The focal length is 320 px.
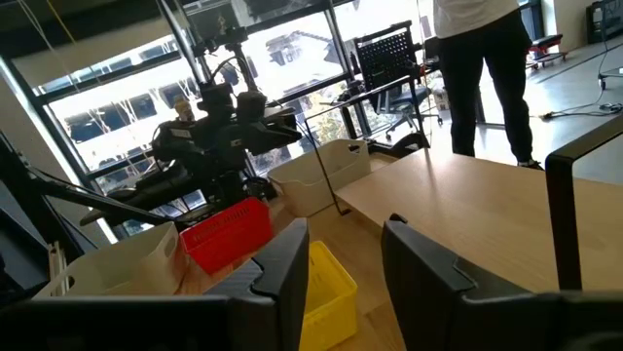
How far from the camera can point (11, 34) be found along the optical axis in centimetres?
296.8

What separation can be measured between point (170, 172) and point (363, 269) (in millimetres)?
923

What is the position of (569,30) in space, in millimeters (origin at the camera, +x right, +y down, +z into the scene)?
(3521, -2047, 4390)

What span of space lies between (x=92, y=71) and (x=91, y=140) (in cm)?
71.5

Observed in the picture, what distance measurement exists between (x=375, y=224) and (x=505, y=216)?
148 mm

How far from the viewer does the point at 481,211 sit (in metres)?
0.354

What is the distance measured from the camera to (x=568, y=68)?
3.997m

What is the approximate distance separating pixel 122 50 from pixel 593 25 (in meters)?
6.059

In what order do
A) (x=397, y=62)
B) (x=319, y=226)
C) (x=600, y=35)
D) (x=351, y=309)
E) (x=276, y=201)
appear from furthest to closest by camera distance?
(x=600, y=35) > (x=397, y=62) > (x=276, y=201) > (x=319, y=226) > (x=351, y=309)

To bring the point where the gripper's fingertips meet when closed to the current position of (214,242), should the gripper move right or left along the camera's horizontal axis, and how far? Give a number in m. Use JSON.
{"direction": "left", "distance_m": 0.179}

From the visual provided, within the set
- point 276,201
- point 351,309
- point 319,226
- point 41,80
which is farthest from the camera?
point 41,80

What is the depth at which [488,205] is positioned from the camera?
1.186 ft

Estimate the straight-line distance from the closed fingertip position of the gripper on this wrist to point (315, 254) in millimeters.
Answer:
294

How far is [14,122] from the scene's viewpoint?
9.178ft

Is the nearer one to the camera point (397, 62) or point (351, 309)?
point (351, 309)

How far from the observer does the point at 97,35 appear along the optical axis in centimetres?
313.3

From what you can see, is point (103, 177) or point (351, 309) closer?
point (351, 309)

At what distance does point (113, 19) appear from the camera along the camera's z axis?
3130 millimetres

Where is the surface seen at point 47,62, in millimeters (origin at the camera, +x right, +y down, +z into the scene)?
(-2674, -1122, 3084)

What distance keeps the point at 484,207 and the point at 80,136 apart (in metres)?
4.035

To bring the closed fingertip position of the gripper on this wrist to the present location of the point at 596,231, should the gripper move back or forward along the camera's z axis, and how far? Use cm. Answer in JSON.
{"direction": "forward", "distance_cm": 16.1}

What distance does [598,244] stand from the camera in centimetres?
25.7

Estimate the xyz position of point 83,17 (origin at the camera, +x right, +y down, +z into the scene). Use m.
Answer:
(-2.303, -1.561, 3.062)

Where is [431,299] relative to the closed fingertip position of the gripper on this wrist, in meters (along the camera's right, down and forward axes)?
(0.014, 0.009, -0.040)

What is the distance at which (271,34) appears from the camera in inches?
145.86

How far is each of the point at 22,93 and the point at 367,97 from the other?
3.312 m

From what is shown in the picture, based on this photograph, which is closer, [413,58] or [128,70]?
[413,58]
